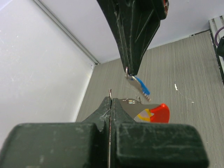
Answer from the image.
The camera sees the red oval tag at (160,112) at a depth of 7 in.
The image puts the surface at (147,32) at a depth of 7 in.
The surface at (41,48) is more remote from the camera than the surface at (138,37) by 22 in.
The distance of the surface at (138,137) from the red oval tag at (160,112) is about 6 in.
